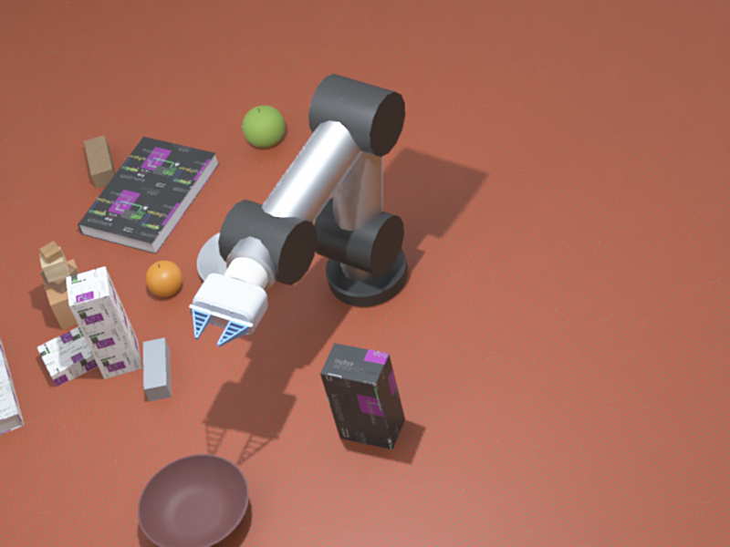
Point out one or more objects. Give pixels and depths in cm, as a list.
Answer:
- block [157,369]: 254.2 cm

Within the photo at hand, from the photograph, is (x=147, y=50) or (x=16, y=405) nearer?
(x=16, y=405)

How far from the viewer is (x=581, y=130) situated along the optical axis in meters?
2.800

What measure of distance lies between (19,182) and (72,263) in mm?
349

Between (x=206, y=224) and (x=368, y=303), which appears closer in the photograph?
(x=368, y=303)

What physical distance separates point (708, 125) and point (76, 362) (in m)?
1.209

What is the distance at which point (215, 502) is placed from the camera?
2.382m

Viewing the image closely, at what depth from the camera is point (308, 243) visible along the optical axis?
2.402 m

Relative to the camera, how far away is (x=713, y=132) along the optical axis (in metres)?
2.742

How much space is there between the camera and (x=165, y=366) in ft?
8.344

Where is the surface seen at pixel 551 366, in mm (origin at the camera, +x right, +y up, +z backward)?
(303, -152, -2455)

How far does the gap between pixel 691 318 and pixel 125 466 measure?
37.58 inches

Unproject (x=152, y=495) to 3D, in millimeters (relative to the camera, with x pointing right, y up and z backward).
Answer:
(-334, -350, -2384)

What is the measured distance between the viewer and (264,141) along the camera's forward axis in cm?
286.9

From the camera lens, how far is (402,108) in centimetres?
243.7

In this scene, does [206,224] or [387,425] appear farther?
[206,224]

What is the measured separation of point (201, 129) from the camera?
297.7cm

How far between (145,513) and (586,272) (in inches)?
33.07
